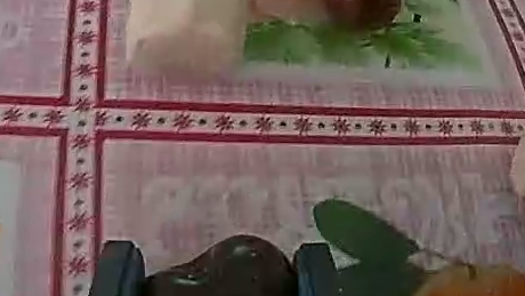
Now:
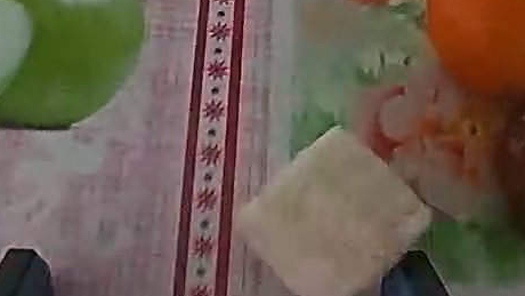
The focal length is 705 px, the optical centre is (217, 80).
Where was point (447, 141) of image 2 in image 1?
out of view
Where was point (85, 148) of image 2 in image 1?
out of view
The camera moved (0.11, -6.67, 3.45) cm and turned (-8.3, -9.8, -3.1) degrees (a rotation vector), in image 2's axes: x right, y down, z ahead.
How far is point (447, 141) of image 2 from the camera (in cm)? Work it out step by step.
Match in image 1: out of view, so can't triangulate
Depth by eye: about 14.4 cm
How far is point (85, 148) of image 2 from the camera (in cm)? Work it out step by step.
Match in image 1: out of view, so can't triangulate
Depth by eye: about 13.9 cm
